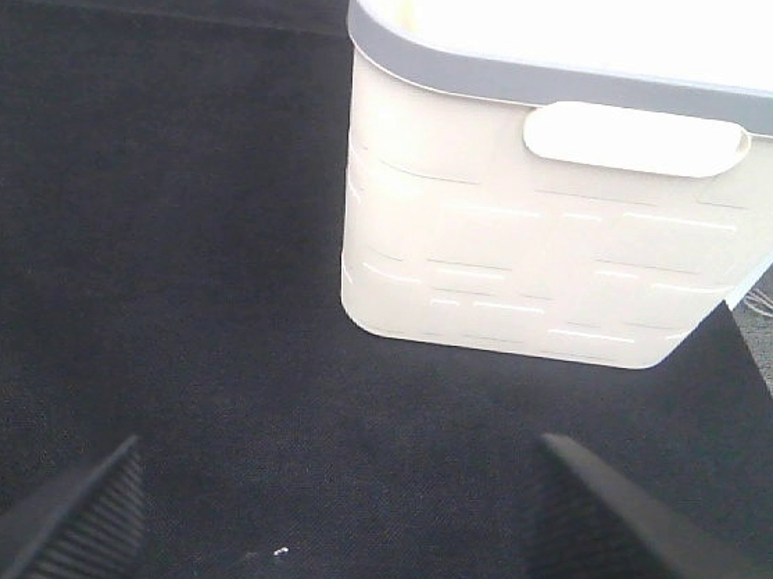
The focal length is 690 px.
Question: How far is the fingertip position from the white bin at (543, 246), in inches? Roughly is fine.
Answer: about 10 inches

